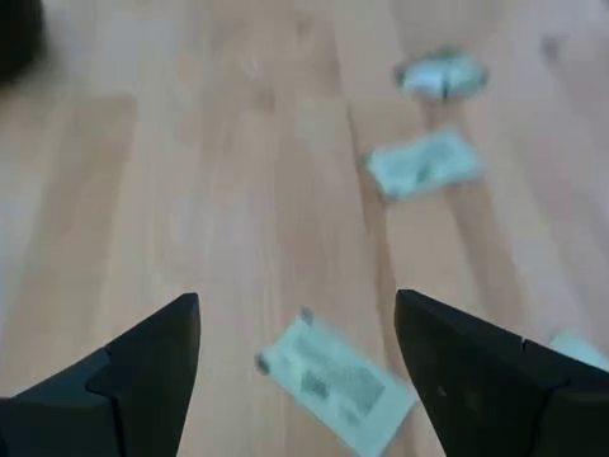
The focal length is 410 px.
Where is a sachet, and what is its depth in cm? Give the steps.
Position in the image: (336, 382)
Endpoints: (283, 332), (396, 432)
Span in the image = √((396 - 283)² + (432 - 332)²) = 151 px
Physical span ≈ 6.2 cm
Distance from the camera = focal length × physical span / span in the image = 410 × 6.2 / 151 = 16.8 cm
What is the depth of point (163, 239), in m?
0.223
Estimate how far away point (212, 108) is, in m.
0.274
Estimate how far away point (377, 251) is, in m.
0.211
